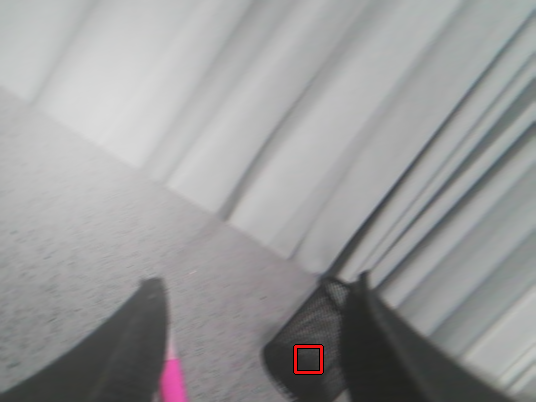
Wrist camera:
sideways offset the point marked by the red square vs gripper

4.9 centimetres to the right

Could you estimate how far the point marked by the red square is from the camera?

42.0 centimetres

